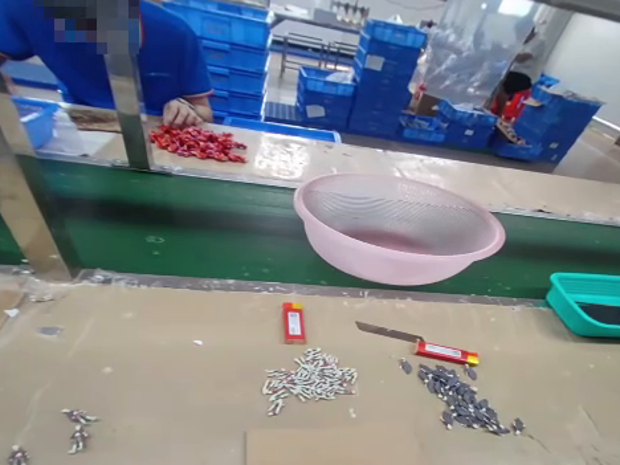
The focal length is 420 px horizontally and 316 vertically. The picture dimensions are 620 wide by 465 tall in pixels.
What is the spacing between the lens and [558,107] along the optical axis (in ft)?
11.391

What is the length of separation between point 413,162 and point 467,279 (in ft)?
2.166

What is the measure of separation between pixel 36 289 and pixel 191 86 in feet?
3.153

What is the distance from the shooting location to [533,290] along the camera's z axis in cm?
67.4

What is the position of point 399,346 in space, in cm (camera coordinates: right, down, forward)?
(11.5, 19.2, 50.0)

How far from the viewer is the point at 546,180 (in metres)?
1.301

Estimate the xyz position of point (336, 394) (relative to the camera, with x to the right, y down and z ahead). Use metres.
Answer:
(0.028, 0.232, 0.414)

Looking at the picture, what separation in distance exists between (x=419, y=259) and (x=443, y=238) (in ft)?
0.411

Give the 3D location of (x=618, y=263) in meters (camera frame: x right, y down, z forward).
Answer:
(0.660, 0.081, 0.834)

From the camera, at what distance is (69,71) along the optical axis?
1291 millimetres

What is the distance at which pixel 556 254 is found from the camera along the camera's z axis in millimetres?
829

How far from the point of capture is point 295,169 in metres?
1.046

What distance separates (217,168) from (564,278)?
73.7 centimetres

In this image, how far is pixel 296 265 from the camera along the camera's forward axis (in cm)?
67.5

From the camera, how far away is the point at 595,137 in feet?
15.468

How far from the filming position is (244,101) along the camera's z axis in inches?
80.64
